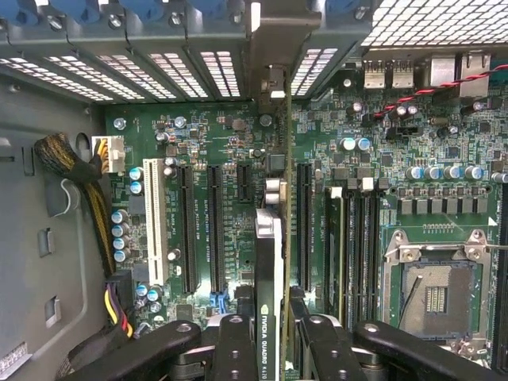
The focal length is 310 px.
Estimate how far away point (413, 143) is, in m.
0.213
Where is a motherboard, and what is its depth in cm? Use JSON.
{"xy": [395, 192], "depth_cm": 21.7}
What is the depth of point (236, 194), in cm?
21.9
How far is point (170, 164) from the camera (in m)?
0.211
